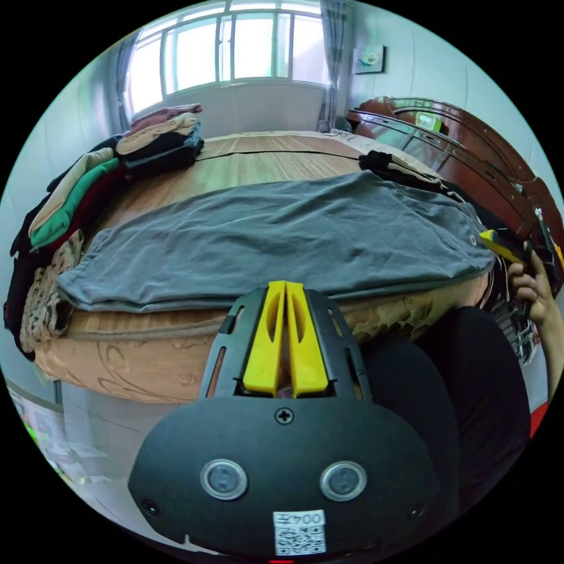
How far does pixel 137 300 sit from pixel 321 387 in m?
0.225

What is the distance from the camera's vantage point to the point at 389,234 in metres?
0.240

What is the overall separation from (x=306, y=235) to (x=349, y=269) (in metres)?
0.074

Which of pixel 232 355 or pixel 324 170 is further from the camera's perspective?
pixel 324 170

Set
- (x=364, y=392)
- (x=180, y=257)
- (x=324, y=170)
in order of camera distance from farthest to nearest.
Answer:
(x=324, y=170)
(x=180, y=257)
(x=364, y=392)

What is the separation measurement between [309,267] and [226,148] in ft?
2.838

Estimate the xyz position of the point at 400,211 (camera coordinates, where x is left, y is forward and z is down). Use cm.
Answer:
(-25.8, 28.8, -17.0)

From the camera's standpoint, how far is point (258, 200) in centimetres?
27.9

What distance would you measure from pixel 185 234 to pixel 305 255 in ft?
0.610

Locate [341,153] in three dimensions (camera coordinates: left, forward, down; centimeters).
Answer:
(-29.3, 64.7, -68.8)

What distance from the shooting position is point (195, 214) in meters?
0.255

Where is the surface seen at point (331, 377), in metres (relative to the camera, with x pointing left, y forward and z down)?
(-0.020, 0.063, 0.038)

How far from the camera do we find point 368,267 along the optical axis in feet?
0.647

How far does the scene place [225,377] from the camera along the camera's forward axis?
0.062 m

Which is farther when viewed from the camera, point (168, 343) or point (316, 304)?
point (168, 343)

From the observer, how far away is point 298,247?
0.211 meters

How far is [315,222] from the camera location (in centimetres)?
24.1

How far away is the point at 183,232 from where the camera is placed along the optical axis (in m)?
0.226

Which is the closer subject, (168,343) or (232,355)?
(232,355)

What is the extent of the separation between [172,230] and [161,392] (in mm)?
239

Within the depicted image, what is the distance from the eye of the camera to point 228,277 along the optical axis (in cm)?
18.2

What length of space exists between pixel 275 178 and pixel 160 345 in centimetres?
43.0

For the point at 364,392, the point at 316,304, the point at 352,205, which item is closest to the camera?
the point at 364,392
